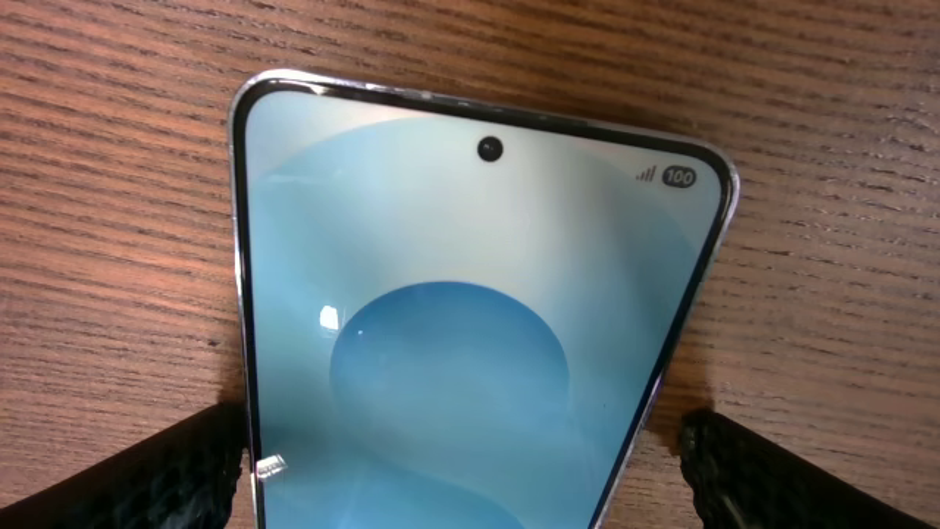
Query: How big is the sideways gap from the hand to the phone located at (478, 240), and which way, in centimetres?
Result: That's 0.2 cm right.
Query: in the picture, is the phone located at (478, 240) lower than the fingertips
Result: No.
